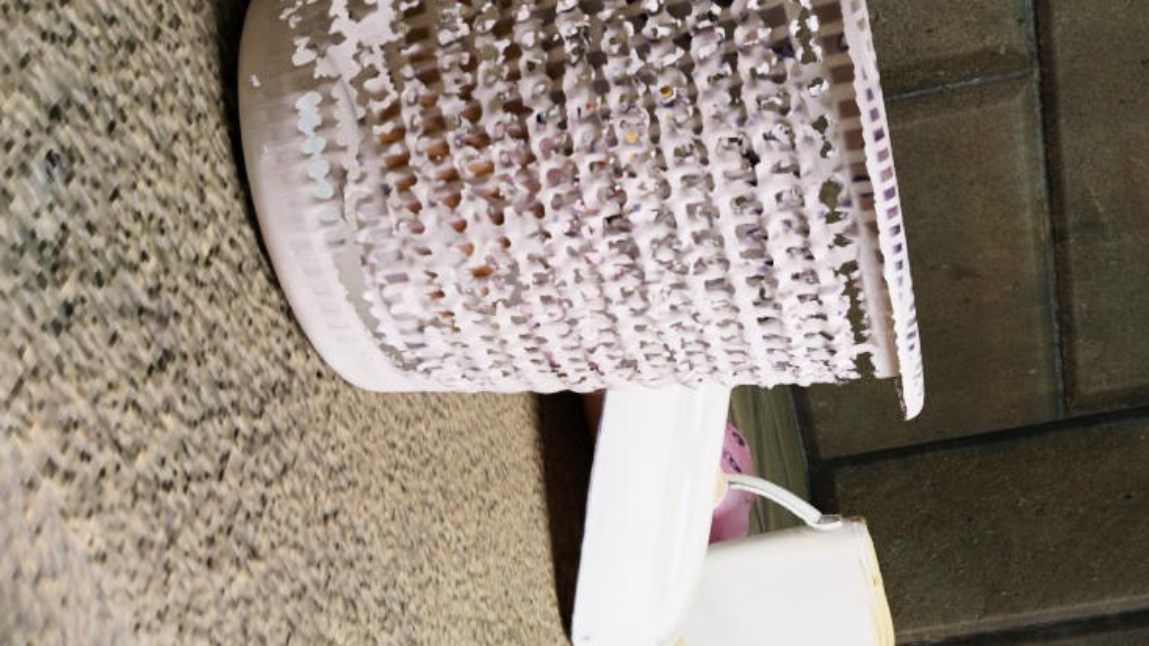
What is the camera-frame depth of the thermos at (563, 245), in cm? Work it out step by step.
Opposite edges: (556, 101), (556, 392)
Actual size across the view ~ 15.1 cm
Apparent size = 392 - 101 = 291 px
Focal length ~ 1440 px
Distance = focal length * actual size / apparent size = 1440 * 15.1 / 291 = 74.7 cm
